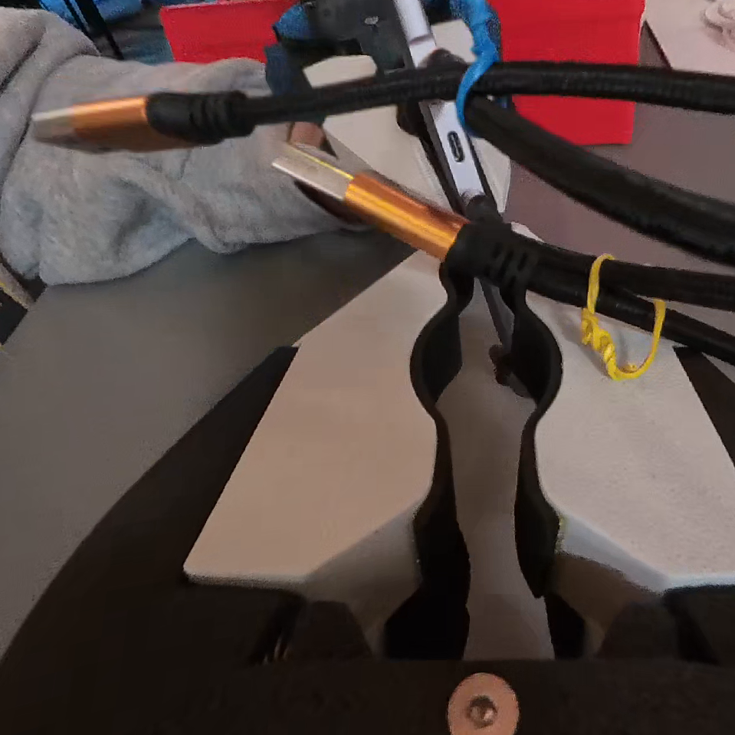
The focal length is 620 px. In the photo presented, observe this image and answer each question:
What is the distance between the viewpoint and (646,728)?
0.050 meters

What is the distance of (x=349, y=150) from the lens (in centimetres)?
19.3

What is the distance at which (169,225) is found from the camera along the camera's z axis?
37.3 cm

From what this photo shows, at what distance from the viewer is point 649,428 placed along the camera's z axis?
0.077 metres

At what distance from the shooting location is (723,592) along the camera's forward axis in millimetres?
60

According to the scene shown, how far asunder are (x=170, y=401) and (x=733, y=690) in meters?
0.260

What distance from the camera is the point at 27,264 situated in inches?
15.27

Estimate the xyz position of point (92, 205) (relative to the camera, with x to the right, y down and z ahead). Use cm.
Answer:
(-13.6, -8.7, 34.5)

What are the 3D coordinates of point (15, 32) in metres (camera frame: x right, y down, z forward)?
(-0.197, -0.197, 0.381)

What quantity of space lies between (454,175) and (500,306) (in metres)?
0.040

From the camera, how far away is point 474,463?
8.60 inches

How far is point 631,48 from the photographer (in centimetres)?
27.3

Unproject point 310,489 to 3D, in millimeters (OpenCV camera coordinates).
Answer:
(-6, 14, 79)

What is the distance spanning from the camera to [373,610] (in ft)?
0.252
